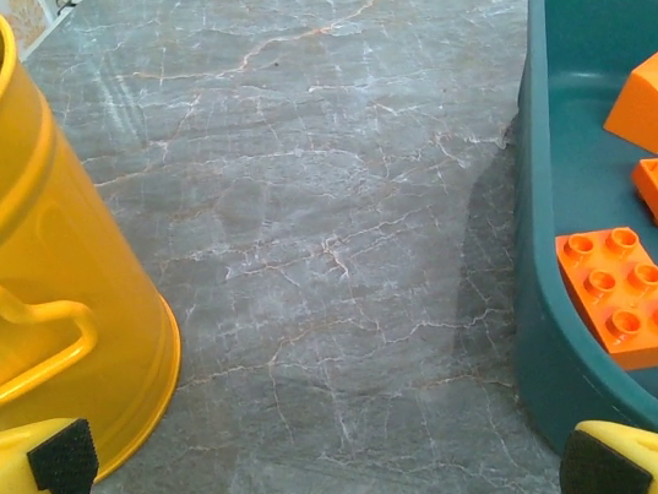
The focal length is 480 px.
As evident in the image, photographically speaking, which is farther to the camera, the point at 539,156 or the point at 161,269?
the point at 161,269

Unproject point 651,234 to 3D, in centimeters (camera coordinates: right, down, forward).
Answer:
(13.5, -0.5, 20.2)

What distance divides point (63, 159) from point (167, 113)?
17.6cm

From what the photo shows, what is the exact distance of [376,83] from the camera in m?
0.28

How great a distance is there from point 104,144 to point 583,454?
0.838 ft

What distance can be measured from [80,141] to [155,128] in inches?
1.59

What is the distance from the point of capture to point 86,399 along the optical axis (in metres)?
0.12

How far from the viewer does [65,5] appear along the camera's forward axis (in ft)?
1.34

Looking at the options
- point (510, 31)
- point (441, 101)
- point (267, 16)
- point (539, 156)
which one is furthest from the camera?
point (267, 16)

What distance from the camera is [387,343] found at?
0.18m

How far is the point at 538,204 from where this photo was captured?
129 millimetres

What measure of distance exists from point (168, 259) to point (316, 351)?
0.257ft

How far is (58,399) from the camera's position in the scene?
114 mm

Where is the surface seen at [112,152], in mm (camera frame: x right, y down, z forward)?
(-114, -49, 252)

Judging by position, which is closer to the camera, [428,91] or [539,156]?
[539,156]

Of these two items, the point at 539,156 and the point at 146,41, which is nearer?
the point at 539,156

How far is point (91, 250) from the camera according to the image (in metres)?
0.12

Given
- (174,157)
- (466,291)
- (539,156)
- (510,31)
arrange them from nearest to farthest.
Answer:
(539,156), (466,291), (174,157), (510,31)

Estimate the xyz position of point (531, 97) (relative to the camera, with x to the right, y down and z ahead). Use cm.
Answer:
(6.6, -4.9, 15.9)

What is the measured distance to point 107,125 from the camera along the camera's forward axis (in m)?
0.27

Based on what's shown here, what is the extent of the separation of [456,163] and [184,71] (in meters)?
0.18

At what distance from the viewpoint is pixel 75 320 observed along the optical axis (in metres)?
0.10

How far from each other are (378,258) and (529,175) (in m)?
0.08
